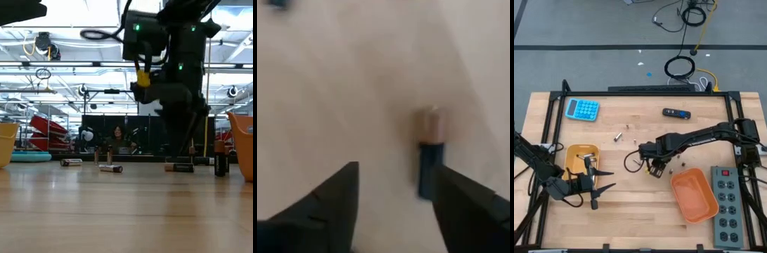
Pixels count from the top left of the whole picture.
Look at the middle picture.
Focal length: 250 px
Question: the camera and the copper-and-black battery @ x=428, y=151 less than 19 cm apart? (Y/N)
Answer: Y

